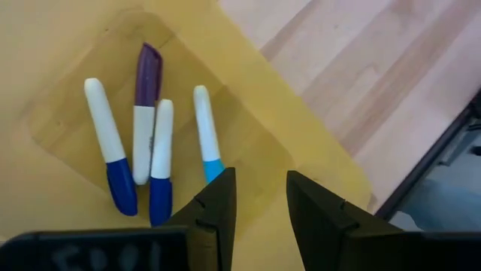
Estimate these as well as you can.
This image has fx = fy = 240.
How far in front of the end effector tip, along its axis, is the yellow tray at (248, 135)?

7.6cm.

